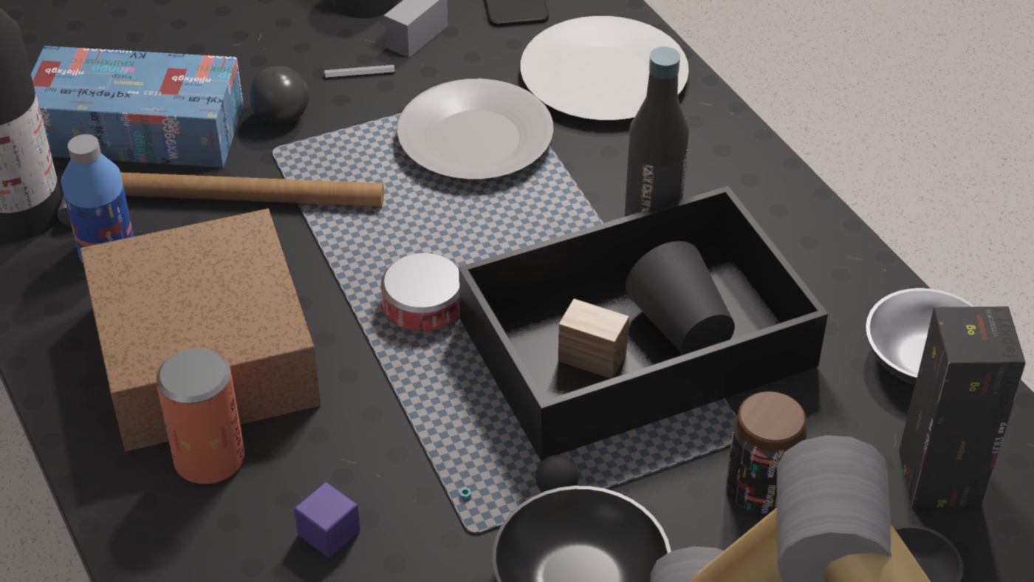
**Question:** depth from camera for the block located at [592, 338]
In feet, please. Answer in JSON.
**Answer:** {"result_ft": 5.5}

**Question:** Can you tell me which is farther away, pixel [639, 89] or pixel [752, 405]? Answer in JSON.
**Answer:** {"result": "pixel [639, 89]"}

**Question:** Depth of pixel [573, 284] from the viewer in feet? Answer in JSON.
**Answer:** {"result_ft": 5.9}

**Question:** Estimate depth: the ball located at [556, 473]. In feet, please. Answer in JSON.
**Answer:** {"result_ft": 5.2}

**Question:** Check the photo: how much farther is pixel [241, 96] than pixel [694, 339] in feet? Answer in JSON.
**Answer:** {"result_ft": 1.0}

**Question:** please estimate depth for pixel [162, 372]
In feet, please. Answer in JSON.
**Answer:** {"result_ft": 5.1}

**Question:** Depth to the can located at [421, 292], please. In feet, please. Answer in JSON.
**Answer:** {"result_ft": 5.7}

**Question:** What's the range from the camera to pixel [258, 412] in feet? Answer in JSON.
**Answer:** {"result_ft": 5.5}

